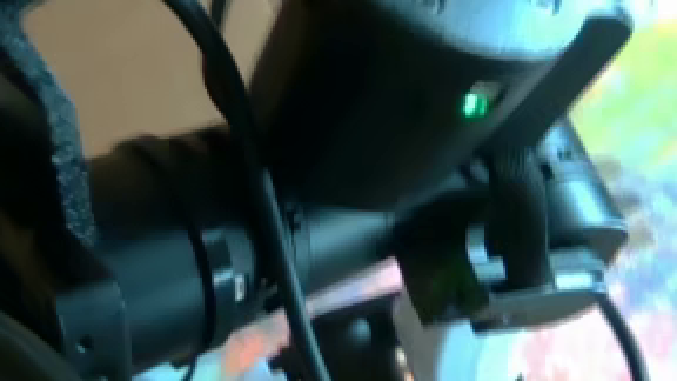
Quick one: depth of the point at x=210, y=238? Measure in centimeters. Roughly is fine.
Close to 18 cm.
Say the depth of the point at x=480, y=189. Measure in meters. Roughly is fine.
About 0.23 m from the camera.
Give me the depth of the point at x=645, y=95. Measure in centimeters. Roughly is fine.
The camera is 106 cm from the point at x=645, y=95.
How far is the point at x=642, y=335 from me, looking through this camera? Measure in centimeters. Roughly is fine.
About 124 cm.
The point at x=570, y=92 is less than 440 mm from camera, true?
yes
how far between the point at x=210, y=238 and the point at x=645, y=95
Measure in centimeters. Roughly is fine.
99 cm
